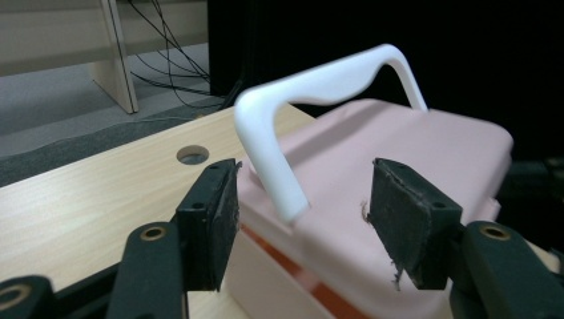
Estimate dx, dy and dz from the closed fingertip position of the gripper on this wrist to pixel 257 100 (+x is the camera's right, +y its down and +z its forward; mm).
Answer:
(-23, -40, 44)

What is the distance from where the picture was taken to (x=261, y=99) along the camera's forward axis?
15.8 centimetres

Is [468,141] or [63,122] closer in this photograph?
[468,141]

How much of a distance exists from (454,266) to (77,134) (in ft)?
5.539

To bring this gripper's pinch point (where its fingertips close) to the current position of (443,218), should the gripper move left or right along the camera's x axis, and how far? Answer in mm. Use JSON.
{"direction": "right", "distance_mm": 30}

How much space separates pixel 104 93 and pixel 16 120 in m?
0.432

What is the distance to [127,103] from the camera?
154.3 cm

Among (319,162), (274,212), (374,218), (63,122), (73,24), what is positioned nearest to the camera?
(374,218)

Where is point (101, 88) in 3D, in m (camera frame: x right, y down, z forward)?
(-1.095, -0.433, 1.742)

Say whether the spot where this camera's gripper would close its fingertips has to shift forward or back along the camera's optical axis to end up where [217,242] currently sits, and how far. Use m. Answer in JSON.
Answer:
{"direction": "back", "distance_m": 0.037}

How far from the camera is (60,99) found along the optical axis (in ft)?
5.296

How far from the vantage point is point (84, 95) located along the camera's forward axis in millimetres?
1673

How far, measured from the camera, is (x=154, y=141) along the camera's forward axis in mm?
460

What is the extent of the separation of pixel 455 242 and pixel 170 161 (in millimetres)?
416

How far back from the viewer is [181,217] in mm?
70

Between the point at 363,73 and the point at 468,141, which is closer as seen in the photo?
the point at 363,73

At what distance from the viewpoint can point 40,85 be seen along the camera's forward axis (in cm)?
169.0

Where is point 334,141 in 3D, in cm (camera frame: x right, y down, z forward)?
(4.4, -1.5, 24.4)

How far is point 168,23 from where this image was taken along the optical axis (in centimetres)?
142.5

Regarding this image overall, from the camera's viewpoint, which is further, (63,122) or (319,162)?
(63,122)

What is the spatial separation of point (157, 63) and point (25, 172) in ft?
3.444

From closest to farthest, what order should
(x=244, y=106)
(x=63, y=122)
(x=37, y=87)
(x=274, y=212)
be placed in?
(x=244, y=106) < (x=274, y=212) < (x=63, y=122) < (x=37, y=87)

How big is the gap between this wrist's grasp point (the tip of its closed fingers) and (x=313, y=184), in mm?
85

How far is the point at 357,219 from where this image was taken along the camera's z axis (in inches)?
6.74

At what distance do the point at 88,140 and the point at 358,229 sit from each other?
1558mm

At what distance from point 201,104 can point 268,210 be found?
1.656m

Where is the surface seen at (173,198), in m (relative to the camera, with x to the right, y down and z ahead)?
(-0.141, 0.051, 0.376)
